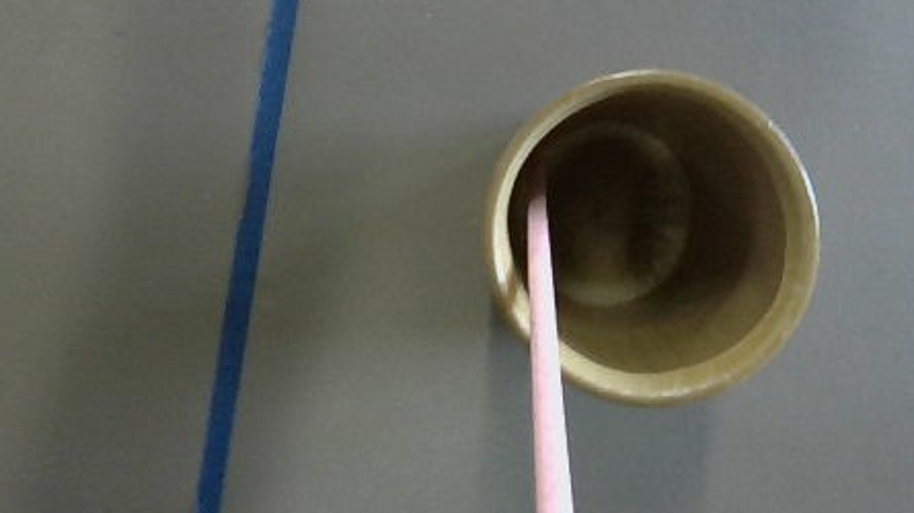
What's the actual width across the tan cup? 8.8 centimetres.
How far is the tan cup from me, looking through this camera? 33.9 centimetres.
